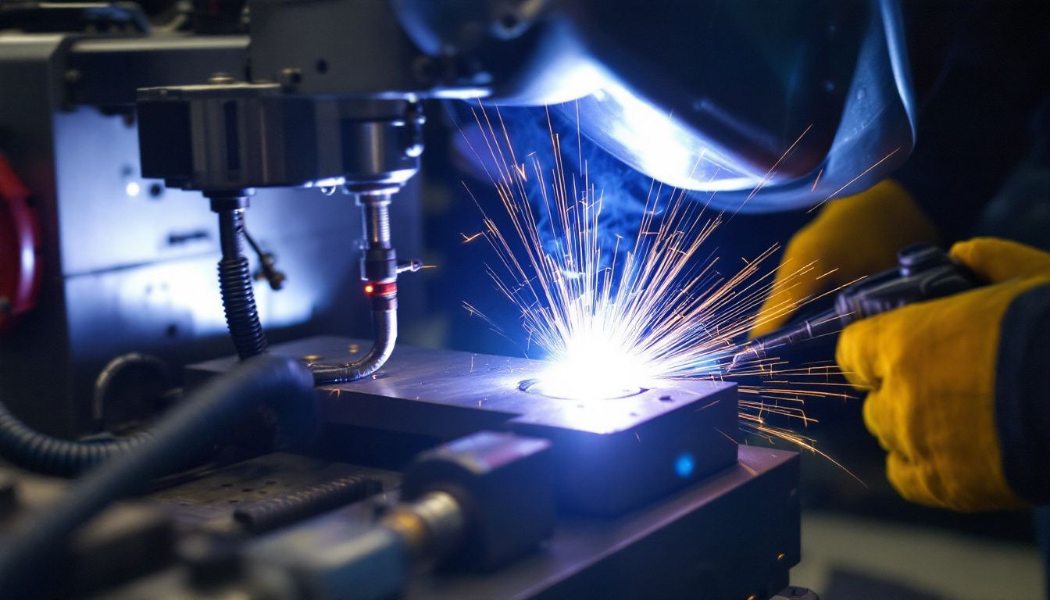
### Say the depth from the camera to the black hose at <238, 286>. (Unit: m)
The camera is 0.953 meters from the black hose at <238, 286>.

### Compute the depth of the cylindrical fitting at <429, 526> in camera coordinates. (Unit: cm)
Its depth is about 75.3 centimeters.

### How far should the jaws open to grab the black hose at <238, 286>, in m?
Something like 0.020 meters.

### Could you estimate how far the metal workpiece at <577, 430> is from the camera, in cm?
The depth is 84.4 centimeters.

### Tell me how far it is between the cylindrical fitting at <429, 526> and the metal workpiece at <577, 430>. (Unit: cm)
Approximately 12.5 centimeters.

